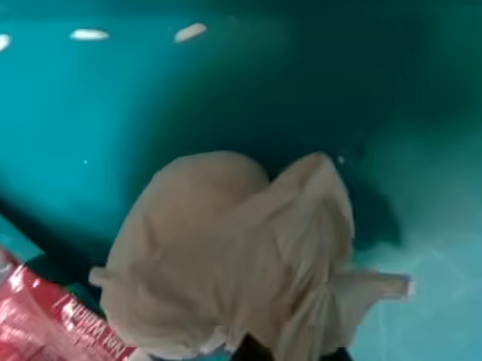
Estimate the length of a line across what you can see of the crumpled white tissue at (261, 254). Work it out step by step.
Actual span: about 5.3 cm
Opposite edges: (162, 357), (339, 176)
Span in pixels = sqrt((339 - 162)^2 + (357 - 176)^2) = 253 px
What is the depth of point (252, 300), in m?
0.084
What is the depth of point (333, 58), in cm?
8.3
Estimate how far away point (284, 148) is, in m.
0.093
